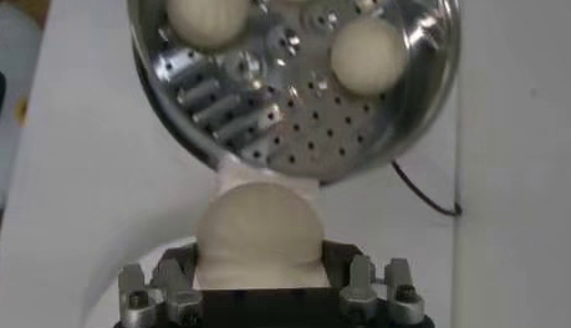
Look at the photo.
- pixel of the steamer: 434,42
